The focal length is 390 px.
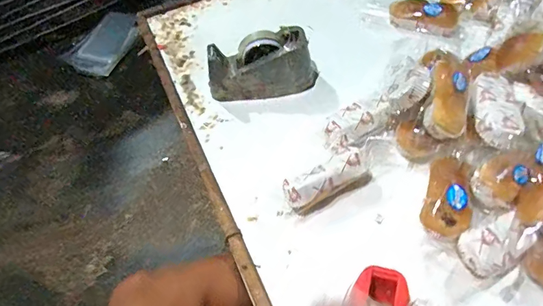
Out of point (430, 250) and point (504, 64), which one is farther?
point (504, 64)

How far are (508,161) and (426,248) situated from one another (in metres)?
0.181

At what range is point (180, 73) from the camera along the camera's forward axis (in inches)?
32.99

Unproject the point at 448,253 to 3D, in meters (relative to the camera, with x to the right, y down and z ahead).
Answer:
(0.255, 0.145, 0.565)

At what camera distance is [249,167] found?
0.701 metres

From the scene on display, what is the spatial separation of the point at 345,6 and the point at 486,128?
0.480 m

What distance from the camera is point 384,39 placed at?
2.963ft

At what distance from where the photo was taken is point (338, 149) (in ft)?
2.177

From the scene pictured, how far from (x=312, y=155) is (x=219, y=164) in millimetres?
169

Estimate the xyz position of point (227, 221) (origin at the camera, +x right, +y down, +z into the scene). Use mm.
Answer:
(-71, 111, 637)

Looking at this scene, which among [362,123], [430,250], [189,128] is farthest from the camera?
[189,128]

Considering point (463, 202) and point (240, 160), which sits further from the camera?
point (240, 160)

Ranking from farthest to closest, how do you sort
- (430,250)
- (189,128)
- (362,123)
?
(189,128)
(362,123)
(430,250)

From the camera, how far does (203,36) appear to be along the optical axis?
90.0cm

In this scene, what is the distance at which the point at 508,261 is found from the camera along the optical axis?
52.8 cm

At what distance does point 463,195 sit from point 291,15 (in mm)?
578

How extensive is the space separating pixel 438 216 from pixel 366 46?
474 millimetres

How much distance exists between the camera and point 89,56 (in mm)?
1127

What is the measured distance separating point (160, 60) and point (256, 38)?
260 millimetres

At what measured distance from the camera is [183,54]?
871 mm

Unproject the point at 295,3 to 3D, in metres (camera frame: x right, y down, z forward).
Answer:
(0.059, -0.363, 0.948)

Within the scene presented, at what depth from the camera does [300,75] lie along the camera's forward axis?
0.758 meters

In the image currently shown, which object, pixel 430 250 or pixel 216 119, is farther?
pixel 216 119
